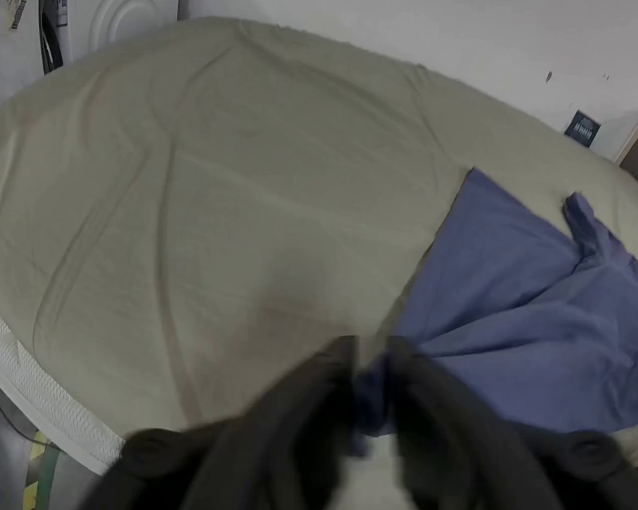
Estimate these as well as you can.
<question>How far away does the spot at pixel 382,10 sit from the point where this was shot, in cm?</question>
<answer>Around 77.0 centimetres.</answer>
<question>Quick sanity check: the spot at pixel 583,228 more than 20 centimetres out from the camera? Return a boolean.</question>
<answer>True</answer>
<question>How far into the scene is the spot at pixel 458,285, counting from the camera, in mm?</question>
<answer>Maybe 244 millimetres.</answer>
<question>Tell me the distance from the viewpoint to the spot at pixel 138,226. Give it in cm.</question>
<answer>Somewhere near 23.4 centimetres.</answer>
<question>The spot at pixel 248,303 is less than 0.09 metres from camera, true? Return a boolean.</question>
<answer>False</answer>
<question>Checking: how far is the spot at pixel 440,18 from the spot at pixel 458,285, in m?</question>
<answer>They're about 1.056 metres apart.</answer>
